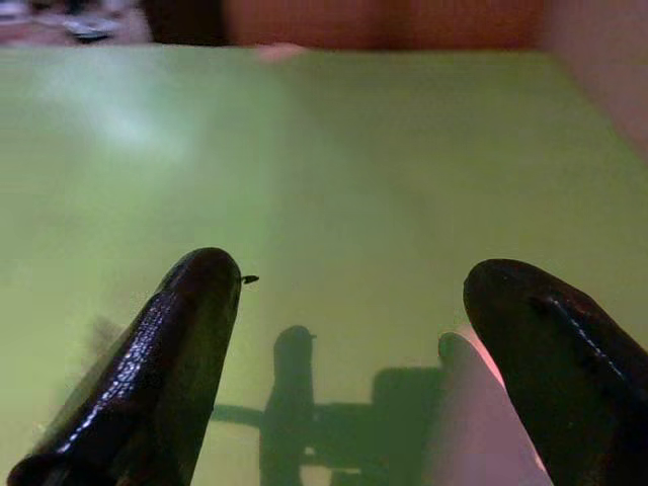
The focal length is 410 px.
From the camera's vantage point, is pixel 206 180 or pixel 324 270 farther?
pixel 206 180

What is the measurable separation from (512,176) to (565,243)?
65 mm

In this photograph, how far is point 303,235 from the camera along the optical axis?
24.2 centimetres

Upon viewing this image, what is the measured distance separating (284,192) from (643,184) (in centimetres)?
24.8

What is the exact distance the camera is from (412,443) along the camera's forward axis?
0.532ft

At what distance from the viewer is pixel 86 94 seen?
0.364 m

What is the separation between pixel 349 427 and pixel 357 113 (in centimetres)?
25.4

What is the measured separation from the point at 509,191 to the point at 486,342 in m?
0.208

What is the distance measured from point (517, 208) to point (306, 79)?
0.228m

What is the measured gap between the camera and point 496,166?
0.295m

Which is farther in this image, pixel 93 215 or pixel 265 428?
pixel 93 215

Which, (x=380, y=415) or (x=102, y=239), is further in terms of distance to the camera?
(x=102, y=239)

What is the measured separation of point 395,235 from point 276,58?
0.882 ft

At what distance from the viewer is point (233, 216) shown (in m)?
0.253

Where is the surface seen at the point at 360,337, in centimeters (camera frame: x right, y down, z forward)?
(1.7, 4.6, 19.5)

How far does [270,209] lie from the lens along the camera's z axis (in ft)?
0.846

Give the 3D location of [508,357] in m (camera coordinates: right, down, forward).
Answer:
(0.038, 0.024, 0.085)

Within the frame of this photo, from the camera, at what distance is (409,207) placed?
0.858 ft

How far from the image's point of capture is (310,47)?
0.440 meters

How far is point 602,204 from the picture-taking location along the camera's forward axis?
268mm

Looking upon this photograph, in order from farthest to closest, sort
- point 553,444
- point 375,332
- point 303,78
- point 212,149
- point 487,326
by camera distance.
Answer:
point 303,78 > point 212,149 > point 375,332 > point 487,326 > point 553,444

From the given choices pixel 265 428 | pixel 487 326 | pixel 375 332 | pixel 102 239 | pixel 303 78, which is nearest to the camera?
pixel 487 326

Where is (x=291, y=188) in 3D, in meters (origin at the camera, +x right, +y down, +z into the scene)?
(-0.022, -0.034, 0.272)
